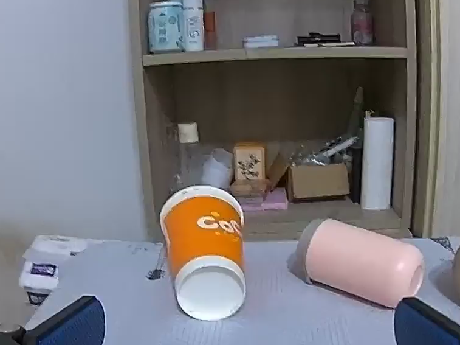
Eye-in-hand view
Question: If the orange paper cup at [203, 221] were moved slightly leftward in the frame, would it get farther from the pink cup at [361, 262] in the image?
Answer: Yes.

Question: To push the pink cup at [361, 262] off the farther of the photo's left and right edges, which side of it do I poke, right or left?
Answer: Right.

